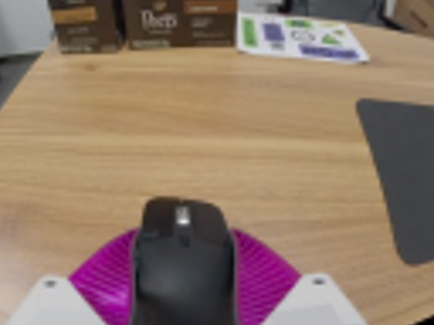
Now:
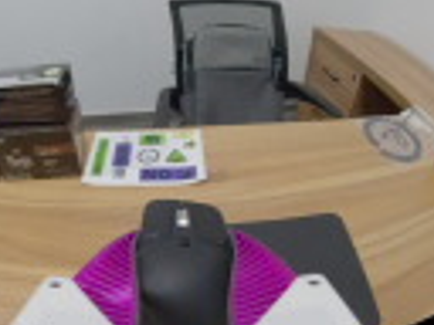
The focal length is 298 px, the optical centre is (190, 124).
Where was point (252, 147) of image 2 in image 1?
[394, 45]
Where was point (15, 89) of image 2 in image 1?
out of view
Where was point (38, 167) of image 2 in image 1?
[183, 29]
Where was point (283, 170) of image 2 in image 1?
[426, 69]
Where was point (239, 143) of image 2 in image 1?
[382, 40]
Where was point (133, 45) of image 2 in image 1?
out of view
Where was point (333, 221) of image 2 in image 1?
out of view
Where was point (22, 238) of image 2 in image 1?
[167, 105]
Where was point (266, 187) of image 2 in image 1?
[419, 79]
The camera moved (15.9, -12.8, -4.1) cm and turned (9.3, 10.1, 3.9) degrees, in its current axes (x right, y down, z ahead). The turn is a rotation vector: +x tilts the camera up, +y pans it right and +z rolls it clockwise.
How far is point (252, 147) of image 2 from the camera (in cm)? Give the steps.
Same point in image 1: (394, 45)
Lens distortion: too large to triangulate
Depth by eye ≈ 53.5 cm
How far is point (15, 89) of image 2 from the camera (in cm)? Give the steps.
Same point in image 1: out of view, so can't triangulate
Depth by eye ≈ 36.7 cm
